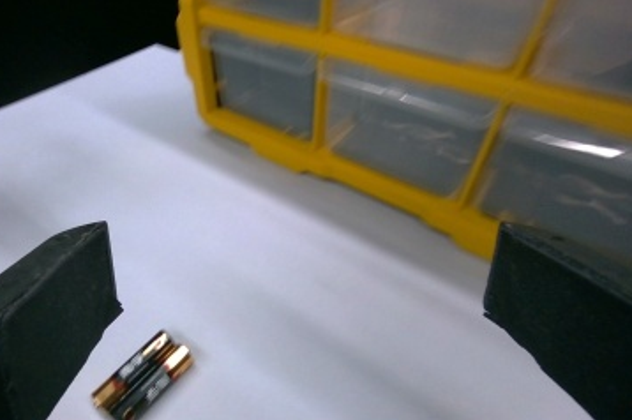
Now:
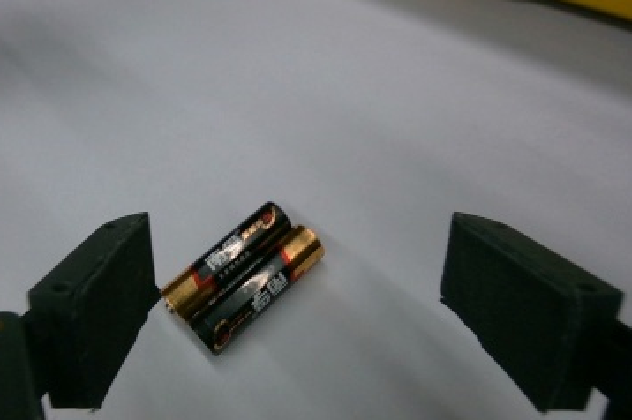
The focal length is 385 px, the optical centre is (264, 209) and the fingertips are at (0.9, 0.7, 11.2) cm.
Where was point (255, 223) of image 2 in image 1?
[151, 344]
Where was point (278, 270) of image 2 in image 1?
[164, 374]
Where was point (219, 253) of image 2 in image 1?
[129, 366]
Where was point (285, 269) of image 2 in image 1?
[168, 372]
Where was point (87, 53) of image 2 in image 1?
[40, 219]
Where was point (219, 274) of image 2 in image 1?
[128, 379]
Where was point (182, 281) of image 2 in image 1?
[105, 386]
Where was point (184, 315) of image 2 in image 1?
[106, 407]
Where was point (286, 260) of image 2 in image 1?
[169, 367]
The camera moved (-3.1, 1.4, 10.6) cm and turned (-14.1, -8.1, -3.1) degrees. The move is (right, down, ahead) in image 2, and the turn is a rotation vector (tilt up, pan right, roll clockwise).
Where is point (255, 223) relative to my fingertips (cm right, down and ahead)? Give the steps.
Match in image 1: (151, 344)
Lens distortion: small
With the camera's turn undone = (151, 344) rotated by (14.1, 8.1, 3.1) degrees = (208, 237)
Shift in x = 208 - 255 = -47 px
Pixels from centre = 208 - 264 = -56 px
Depth = (focal length * move right - pixels from centre * move ahead) / shift = (385 * (-3.1) - (-56) * 10.6) / (-47) = (-1193.5 - (-593.6)) / (-47) = -599.9 / (-47) = 12.8 cm
Right of the camera = (x - centre x) * depth / focal length = (255 - 264) * 12.8 / 385 = -0.3 cm
Down from the camera = (y - centre y) * depth / focal length = (223 - 209) * 12.8 / 385 = 0.5 cm
Offset = (right, down, depth) - fingertips = (-0.3, 0.5, 12.8) - (0.9, 0.7, 11.2) = (-1.2, -0.2, 1.6) cm
Would closing now pinch that exact spot? maybe
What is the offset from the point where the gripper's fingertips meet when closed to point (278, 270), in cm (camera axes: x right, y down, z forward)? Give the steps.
Match in image 1: (164, 374)
Lens distortion: small
With the camera's turn undone = (164, 374) rotated by (14.1, 8.1, 3.1) degrees = (220, 264)
Shift in x = 220 - 278 = -58 px
Pixels from centre = 220 - 264 = -44 px
Depth = (focal length * move right - pixels from centre * move ahead) / shift = (385 * (-3.1) - (-44) * 10.6) / (-58) = (-1193.5 - (-466.4)) / (-58) = -727.1 / (-58) = 12.5 cm
Right of the camera = (x - centre x) * depth / focal length = (278 - 264) * 12.5 / 385 = 0.5 cm
Down from the camera = (y - centre y) * depth / focal length = (270 - 209) * 12.5 / 385 = 2.0 cm
Offset = (right, down, depth) - fingertips = (0.5, 2.0, 12.5) - (0.9, 0.7, 11.2) = (-0.4, 1.3, 1.3) cm
Would closing now pinch that exact spot? maybe
